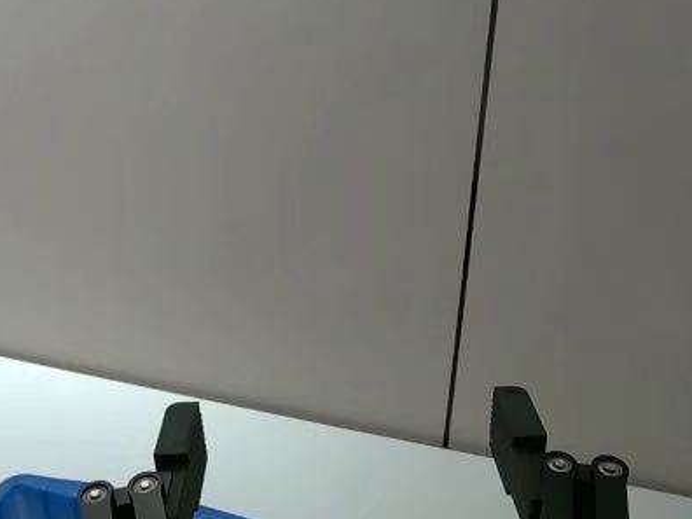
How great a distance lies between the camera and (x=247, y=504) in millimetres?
531

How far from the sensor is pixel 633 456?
558 millimetres

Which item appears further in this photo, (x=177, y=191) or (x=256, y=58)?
(x=177, y=191)

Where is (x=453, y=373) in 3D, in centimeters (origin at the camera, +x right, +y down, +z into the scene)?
(8.8, 9.4, 57.4)

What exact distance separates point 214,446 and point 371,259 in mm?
210

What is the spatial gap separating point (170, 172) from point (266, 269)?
0.377ft

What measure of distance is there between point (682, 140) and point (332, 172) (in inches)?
9.60

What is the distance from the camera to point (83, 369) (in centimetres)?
68.1

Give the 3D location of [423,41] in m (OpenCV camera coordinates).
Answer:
(0.054, -0.152, 0.475)

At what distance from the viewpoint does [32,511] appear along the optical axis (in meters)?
0.444

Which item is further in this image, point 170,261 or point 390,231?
point 170,261

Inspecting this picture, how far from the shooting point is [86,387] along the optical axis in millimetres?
653

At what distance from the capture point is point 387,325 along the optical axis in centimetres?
57.2

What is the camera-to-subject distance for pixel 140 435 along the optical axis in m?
0.593

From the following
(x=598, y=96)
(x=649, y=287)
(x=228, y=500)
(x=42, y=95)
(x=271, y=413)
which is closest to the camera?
(x=598, y=96)

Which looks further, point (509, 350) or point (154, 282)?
point (154, 282)

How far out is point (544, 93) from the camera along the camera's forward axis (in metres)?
0.467

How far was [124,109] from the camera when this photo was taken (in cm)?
55.9

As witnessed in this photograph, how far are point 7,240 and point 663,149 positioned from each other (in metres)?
0.567

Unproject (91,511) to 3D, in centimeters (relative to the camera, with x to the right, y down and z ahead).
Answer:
(-5.1, 5.1, 13.8)

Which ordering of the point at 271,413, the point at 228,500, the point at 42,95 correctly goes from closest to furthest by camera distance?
1. the point at 228,500
2. the point at 42,95
3. the point at 271,413

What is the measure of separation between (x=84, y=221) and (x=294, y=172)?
0.694 feet

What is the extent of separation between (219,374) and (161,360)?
5.9 cm
